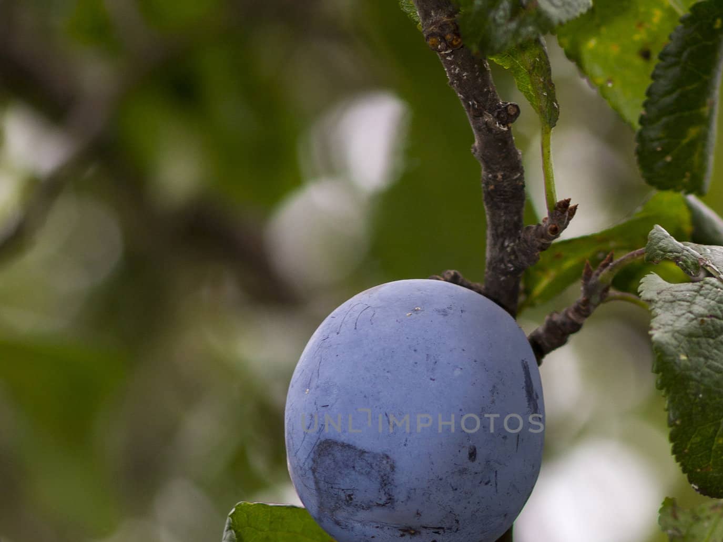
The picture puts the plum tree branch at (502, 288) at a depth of 20.7 cm.
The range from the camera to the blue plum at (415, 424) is 18.8 cm.
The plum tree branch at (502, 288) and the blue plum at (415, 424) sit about 3.1 cm from each other.
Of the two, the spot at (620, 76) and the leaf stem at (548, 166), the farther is the spot at (620, 76).
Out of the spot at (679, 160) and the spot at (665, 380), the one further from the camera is the spot at (679, 160).
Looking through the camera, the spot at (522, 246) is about 19.7 cm away.
